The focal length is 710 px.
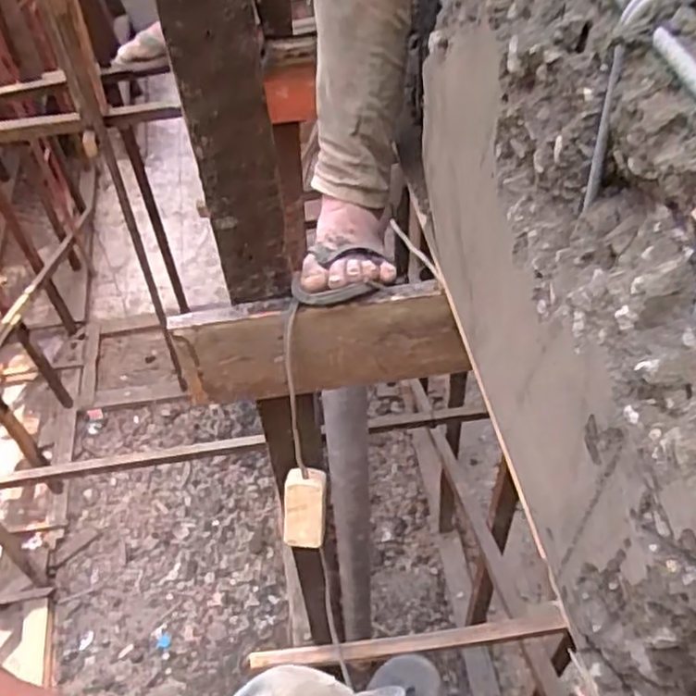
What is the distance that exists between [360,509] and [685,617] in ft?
5.975

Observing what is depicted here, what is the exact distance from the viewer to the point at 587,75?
424 millimetres

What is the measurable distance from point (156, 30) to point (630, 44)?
2.820ft

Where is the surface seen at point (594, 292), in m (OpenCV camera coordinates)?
(0.152, -0.034, 0.437)

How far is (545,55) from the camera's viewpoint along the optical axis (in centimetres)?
45.4

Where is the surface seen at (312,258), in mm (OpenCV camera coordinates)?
(-39, -97, 772)

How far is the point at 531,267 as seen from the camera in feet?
1.650

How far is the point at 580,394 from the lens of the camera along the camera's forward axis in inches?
17.44

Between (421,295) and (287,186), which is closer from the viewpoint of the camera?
(421,295)

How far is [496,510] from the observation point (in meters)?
2.342

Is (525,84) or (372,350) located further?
(372,350)

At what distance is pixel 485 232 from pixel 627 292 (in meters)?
0.209

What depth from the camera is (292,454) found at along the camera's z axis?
3.292 ft

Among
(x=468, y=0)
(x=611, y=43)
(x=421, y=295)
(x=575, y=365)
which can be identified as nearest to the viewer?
(x=611, y=43)

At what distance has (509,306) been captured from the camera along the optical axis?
21.52 inches

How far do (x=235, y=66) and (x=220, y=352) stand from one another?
33.0cm

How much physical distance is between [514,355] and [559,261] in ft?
0.342

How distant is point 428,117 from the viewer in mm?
722

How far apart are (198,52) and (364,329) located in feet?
1.124

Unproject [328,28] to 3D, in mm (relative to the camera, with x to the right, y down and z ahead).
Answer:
(-21, -342, 759)

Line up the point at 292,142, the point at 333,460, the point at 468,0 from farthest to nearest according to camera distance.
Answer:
1. the point at 333,460
2. the point at 292,142
3. the point at 468,0

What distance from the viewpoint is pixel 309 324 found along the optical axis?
0.769 m

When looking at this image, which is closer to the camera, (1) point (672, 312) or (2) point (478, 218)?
(1) point (672, 312)
